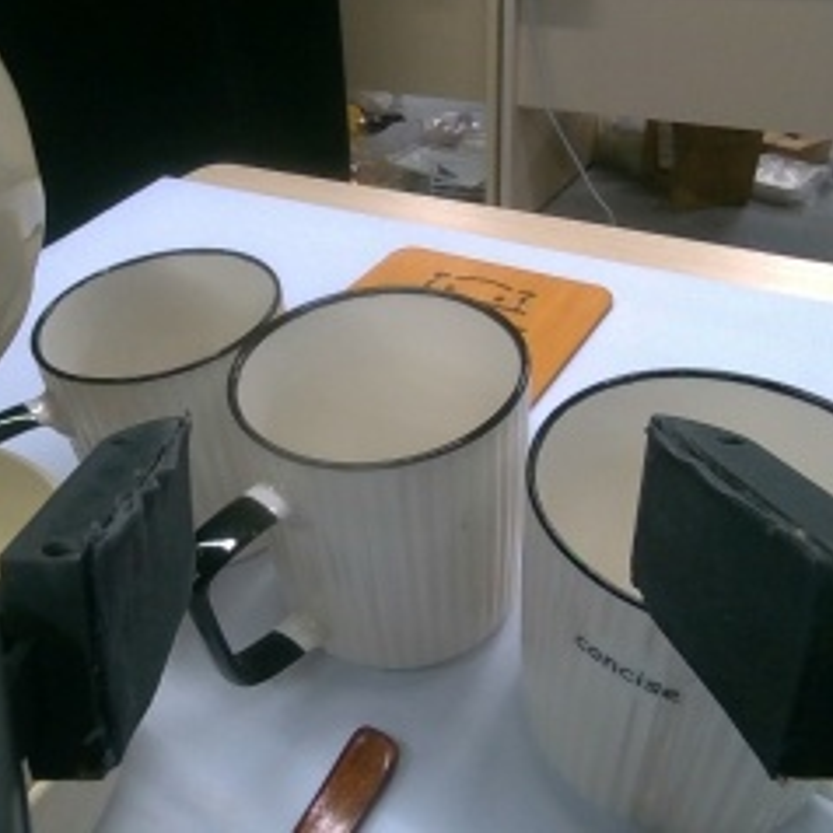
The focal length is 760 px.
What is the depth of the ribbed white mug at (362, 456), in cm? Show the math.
Real size: about 12.0 cm
Edge pixels: (354, 661), (370, 290)
Size in the image = sqrt((370 - 354)^2 + (661 - 290)^2) = 371 px
Depth = focal length * real size / size in the image = 760 * 12.0 / 371 = 24.6 cm
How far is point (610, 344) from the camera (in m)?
0.378
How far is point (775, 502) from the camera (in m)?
0.074
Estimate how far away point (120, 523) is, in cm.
7.5
